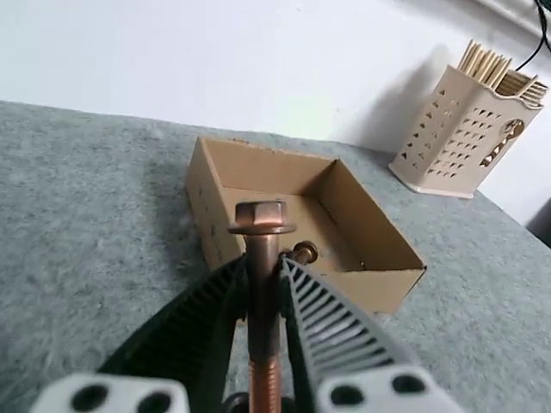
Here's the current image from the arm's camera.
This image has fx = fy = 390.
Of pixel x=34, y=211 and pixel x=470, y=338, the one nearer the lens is pixel x=34, y=211.
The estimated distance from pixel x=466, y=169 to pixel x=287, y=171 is 29.5 centimeters.
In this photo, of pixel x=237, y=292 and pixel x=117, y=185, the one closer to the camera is pixel x=237, y=292.
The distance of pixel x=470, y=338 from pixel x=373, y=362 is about 30.1 centimeters.
